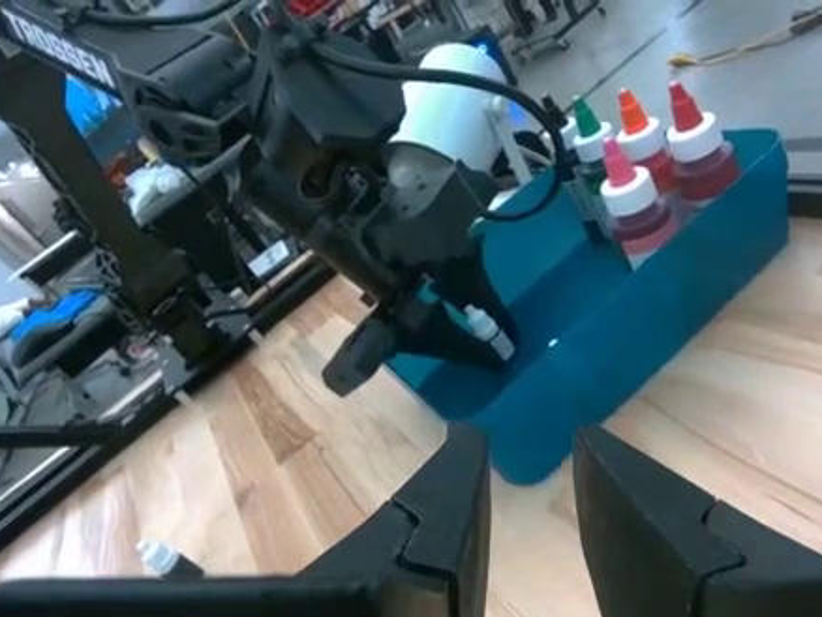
up-down alignment to the red nozzle at (685, 113), tool frame (cm): 6 up
left/right shift for the red nozzle at (685, 113) (cm): 11 right
the small bottle at (481, 325) separation from fingertips (cm): 31
